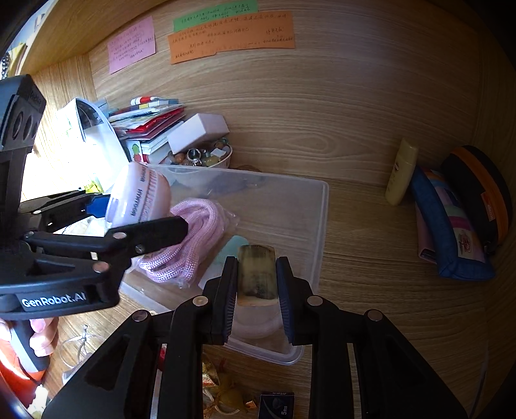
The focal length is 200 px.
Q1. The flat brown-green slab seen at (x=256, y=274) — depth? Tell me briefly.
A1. Roughly 11.0cm from the viewpoint.

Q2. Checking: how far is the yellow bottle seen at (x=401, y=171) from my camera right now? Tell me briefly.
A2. 21.9cm.

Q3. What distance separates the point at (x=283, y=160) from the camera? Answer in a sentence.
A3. It's 32.5cm away.

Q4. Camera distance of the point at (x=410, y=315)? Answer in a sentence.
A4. I'd estimate 13.7cm.

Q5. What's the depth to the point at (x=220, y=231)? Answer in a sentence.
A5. Its depth is about 22.5cm.

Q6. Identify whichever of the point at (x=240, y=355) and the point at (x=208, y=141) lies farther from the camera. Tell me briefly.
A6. Looks like the point at (x=208, y=141).

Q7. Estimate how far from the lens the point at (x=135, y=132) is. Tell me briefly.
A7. Approximately 23.1cm.

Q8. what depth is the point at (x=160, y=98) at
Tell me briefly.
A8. Looks like 28.3cm.

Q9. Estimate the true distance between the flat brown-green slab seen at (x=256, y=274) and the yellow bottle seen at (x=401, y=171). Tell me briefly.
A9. Straight line: 25.1cm.

